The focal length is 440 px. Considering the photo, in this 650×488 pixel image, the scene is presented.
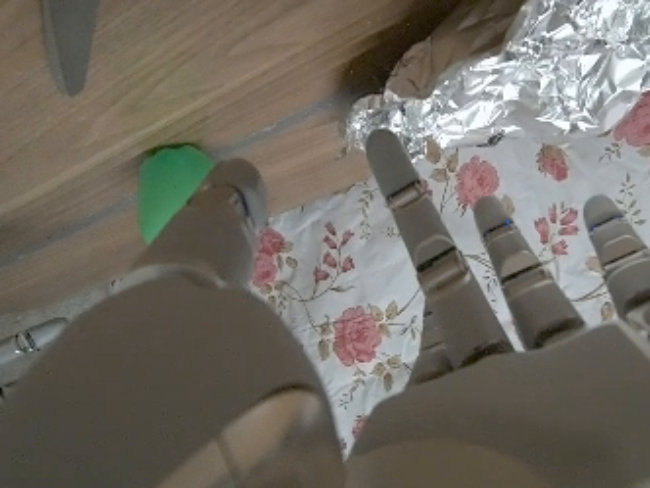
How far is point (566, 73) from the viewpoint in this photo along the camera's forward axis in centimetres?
28.9

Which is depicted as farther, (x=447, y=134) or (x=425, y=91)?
(x=447, y=134)

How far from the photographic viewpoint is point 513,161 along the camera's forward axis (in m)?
0.514

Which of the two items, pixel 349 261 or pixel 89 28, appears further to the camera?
pixel 349 261

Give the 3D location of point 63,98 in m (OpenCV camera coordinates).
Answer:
(-0.130, -0.069, 0.265)

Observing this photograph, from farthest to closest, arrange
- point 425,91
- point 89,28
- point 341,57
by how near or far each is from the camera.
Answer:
point 341,57 → point 425,91 → point 89,28

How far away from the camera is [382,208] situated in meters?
0.621

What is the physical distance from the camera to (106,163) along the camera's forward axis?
14.19 inches

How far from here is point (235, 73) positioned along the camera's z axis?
0.891ft

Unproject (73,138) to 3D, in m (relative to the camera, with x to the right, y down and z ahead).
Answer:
(-0.147, -0.060, 0.310)

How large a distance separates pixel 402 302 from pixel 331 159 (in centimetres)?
23.5

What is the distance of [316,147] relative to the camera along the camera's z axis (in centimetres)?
43.3

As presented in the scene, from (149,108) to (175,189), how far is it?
0.189 ft

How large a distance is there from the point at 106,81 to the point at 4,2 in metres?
0.064

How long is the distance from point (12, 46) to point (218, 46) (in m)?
0.080

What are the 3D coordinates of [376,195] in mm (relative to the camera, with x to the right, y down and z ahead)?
(79, -65, 624)

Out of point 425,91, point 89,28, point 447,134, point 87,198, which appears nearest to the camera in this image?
point 89,28

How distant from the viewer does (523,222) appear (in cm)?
51.3

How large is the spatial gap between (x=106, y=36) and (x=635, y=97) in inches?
13.90

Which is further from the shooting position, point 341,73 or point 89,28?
point 341,73

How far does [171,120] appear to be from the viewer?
12.32 inches

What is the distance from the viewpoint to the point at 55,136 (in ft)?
0.991

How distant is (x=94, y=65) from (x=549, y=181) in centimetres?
45.8
